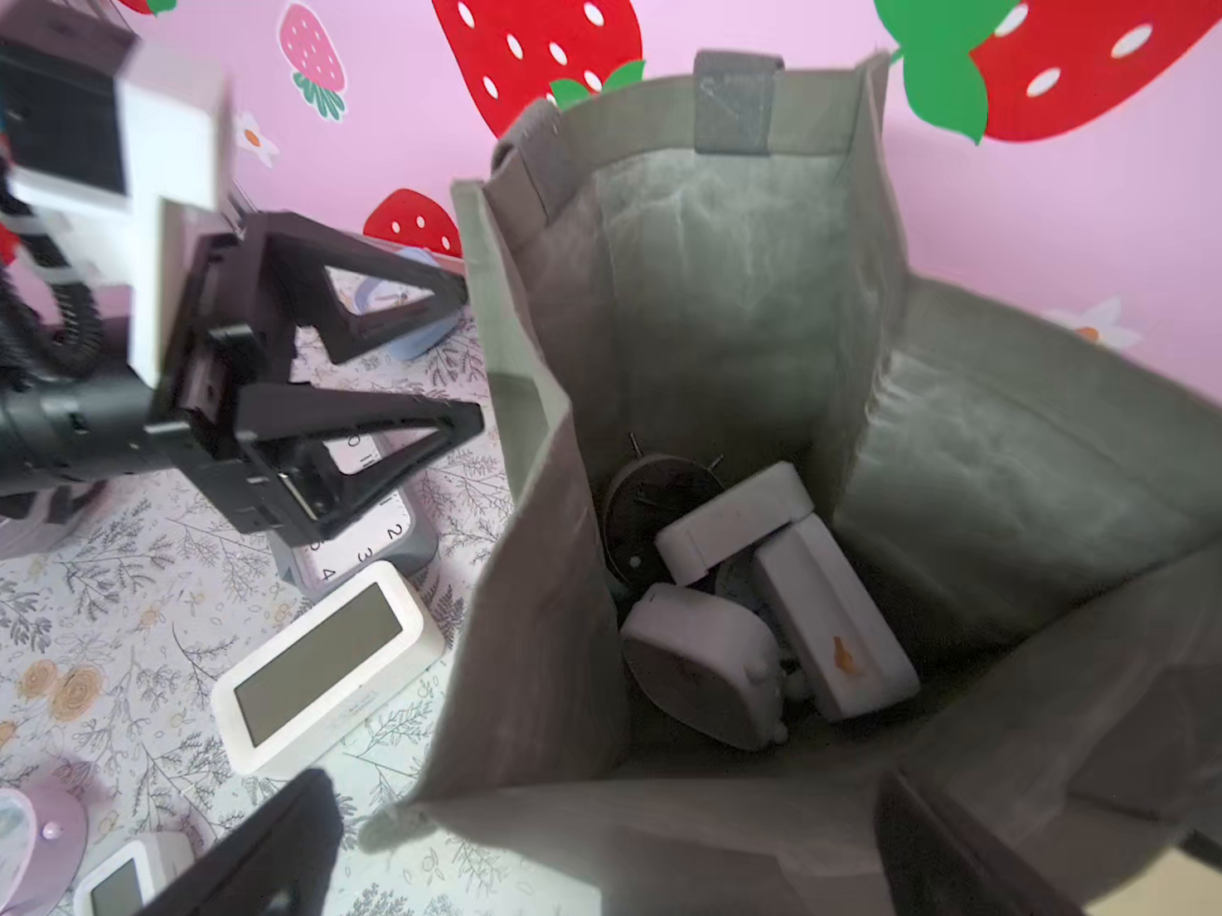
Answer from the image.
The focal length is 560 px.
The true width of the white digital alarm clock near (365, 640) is 7.9 centimetres.
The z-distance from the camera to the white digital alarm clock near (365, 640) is 37.8 centimetres.
